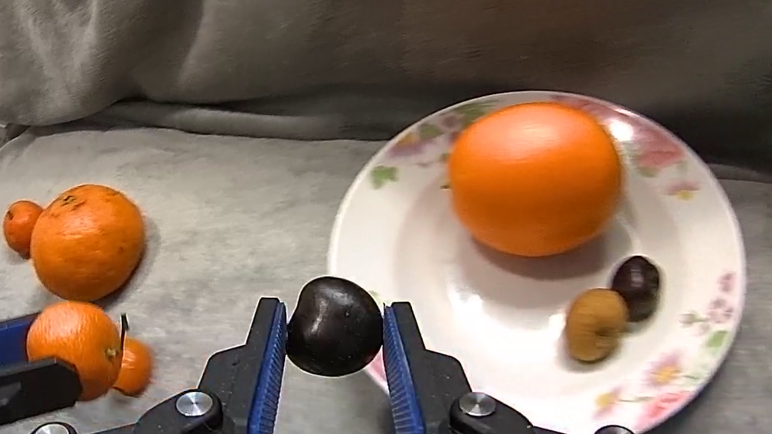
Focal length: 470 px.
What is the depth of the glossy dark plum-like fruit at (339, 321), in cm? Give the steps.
Physical size: about 2.7 cm
Edge pixels: (319, 375), (355, 283)
Size in pixels = sqrt((355 - 319)^2 + (375 - 283)^2) = 99 px
Distance = focal length * physical size / size in pixels = 470 * 2.7 / 99 = 12.8 cm
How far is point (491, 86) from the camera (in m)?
0.237
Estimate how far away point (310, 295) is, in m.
0.123
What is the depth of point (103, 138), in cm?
38.3
